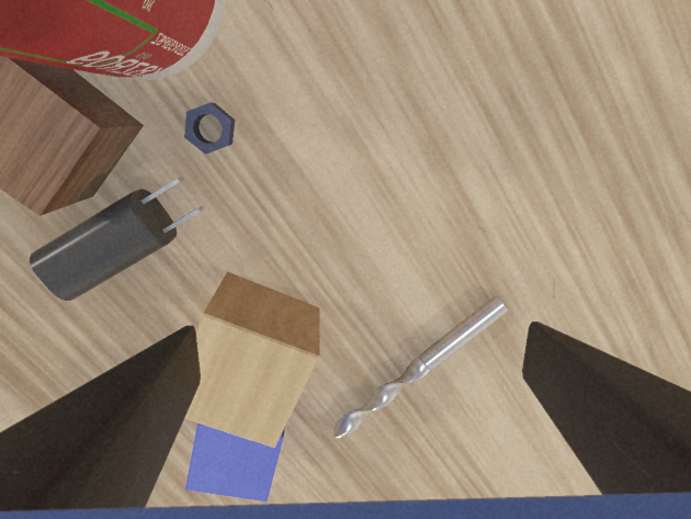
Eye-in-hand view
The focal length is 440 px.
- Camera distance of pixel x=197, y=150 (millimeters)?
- Approx. 173 mm
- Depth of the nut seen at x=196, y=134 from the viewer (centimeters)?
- Approx. 16.5 cm
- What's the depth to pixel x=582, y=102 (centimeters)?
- Approx. 17.6 cm
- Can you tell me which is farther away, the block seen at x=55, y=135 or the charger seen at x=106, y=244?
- The charger
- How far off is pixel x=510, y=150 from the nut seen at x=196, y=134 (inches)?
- Approx. 4.8 in
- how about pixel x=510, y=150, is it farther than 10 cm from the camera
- Yep
